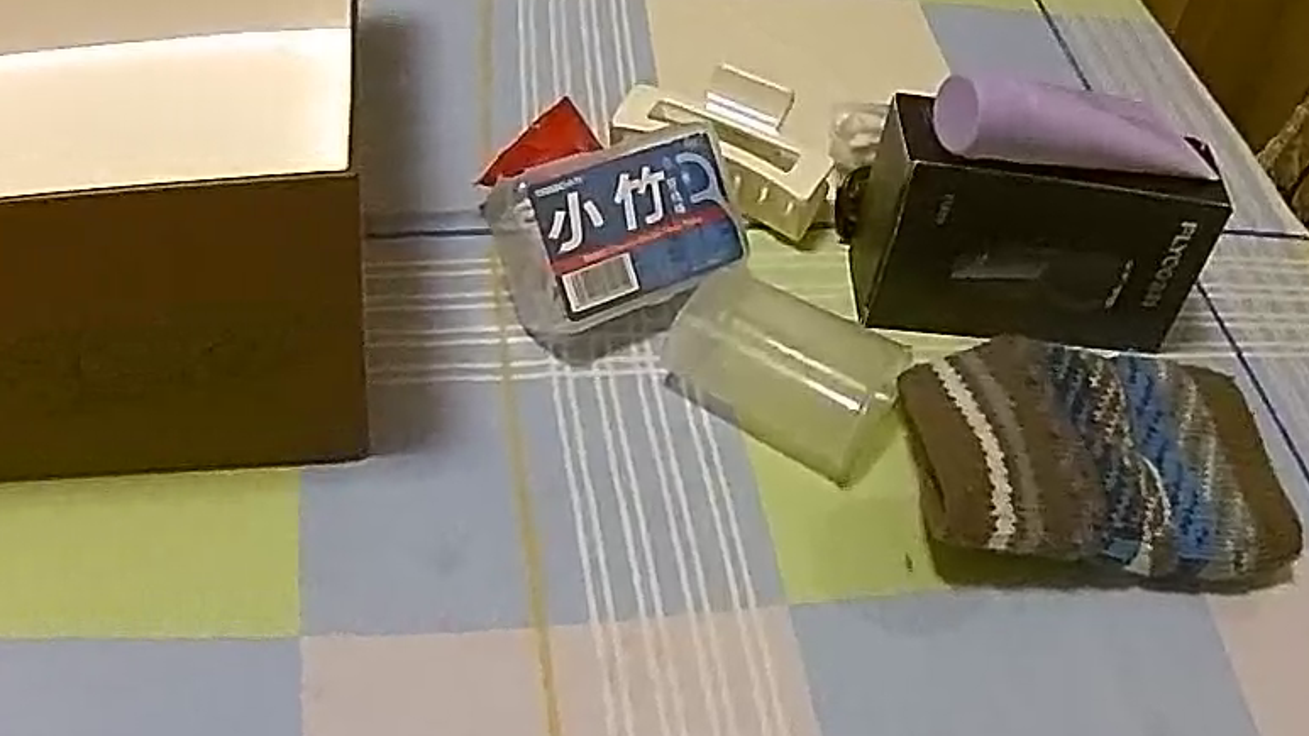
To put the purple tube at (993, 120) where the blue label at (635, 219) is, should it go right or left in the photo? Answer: left
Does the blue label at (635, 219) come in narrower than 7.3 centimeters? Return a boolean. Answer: true
